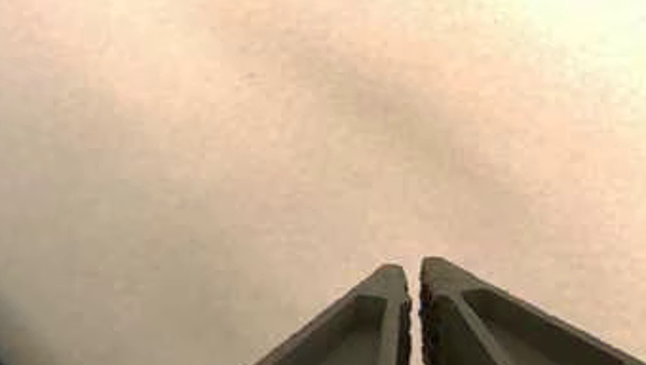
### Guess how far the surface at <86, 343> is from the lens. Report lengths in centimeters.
28.4 centimeters.

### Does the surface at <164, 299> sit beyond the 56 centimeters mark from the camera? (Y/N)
N.

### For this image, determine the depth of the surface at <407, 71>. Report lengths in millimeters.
279 millimeters.

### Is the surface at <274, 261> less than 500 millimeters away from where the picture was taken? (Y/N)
Y.

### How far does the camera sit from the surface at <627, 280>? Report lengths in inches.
11.6 inches.

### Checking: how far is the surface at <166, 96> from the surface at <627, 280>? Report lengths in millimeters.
179 millimeters.

